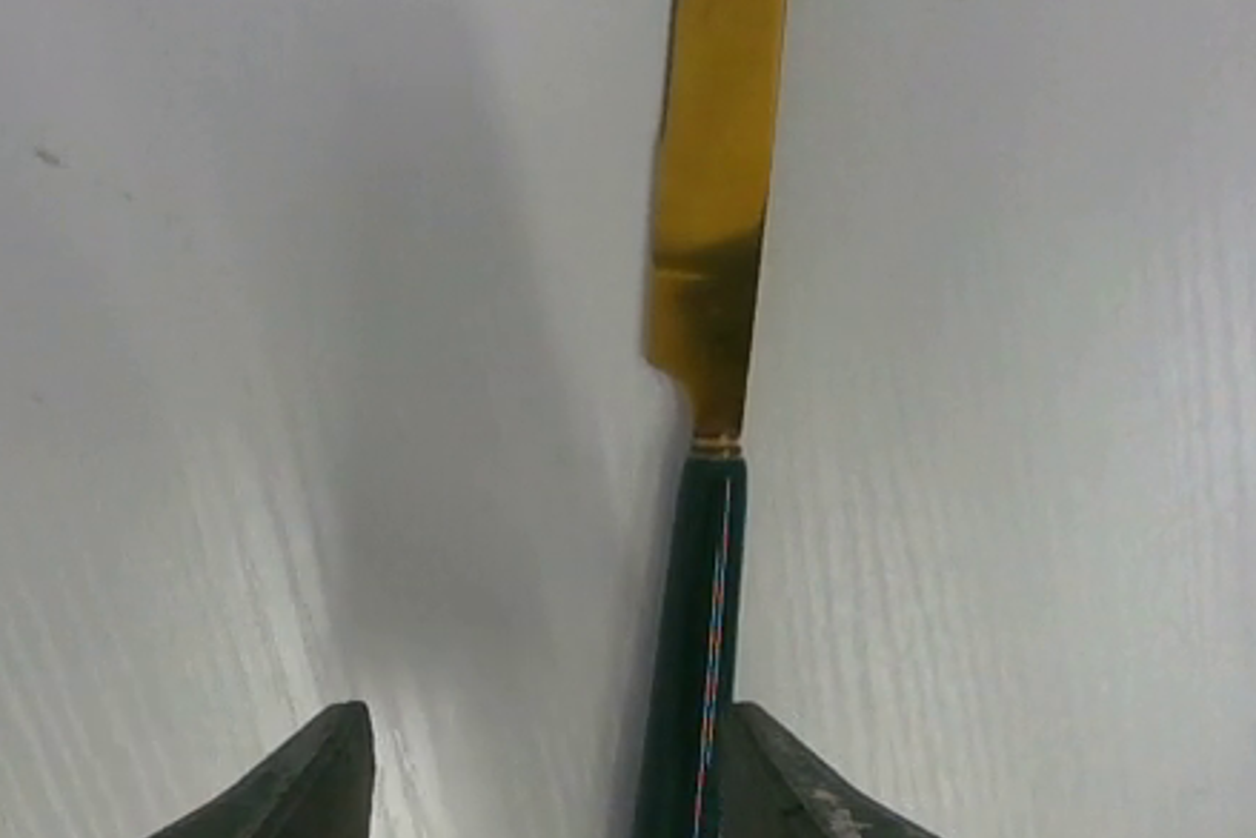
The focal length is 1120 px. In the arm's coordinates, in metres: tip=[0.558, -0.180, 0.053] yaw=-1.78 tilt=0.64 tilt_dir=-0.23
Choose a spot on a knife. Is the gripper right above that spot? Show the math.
Knife: at (716, 144)
Going straight down, the gripper lands at: (539, 653)
Offset right in the image ≈ 0.026 m
Offset up in the image ≈ 0.076 m
Image right, in the arm's axes = (cos(yaw), sin(yaw)) = (cos(-1.78), sin(-1.78)) = (-0.208, -0.978)
Image up, in the arm's axes = (-sin(yaw), cos(yaw)) = (0.978, -0.208)
Move = offset right × image right + offset up × image up = 0.026 × (-0.208, -0.978) + 0.076 × (0.978, -0.208) = (0.069, -0.041) m
Target = tip + move = (0.558, -0.180) + (0.069, -0.041) = (0.627, -0.221) m
Distance to move = √(0.069² + (-0.041)²) = 0.080 m
Lined up (within 0.02 m)? 0.080 ≥ 0.02, so no
